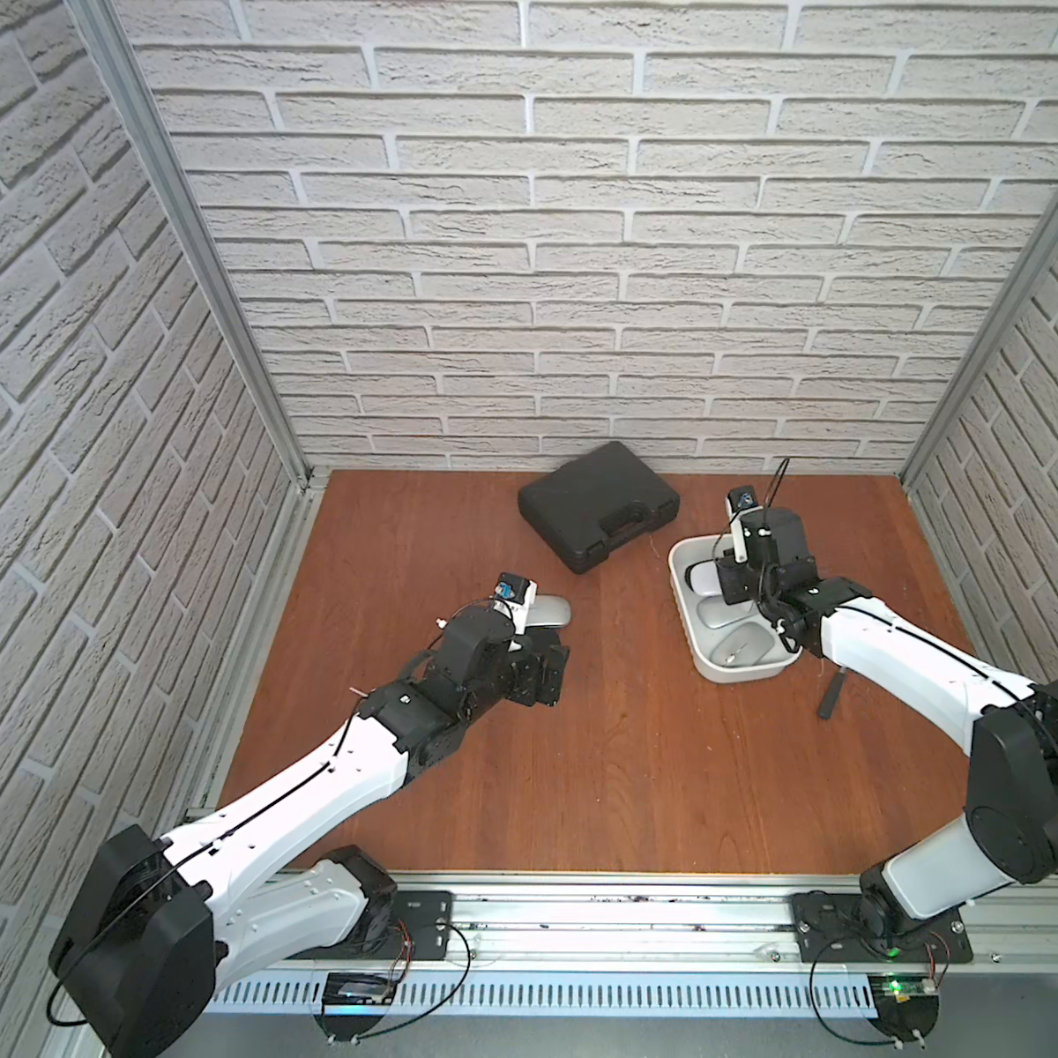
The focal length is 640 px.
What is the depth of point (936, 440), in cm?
116.1
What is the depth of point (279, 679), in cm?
96.4
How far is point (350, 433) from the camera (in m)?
1.20
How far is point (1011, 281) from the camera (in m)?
0.95
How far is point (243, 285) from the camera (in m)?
0.97
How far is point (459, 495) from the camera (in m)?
1.20
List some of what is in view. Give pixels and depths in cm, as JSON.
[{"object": "black plastic tool case", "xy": [586, 505], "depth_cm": 111.7}]
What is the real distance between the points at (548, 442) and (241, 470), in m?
0.53
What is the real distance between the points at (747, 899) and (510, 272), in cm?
91.6
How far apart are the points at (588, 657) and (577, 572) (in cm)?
15.5
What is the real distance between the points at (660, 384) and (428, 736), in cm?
75.7
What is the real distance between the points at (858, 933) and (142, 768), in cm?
90.7
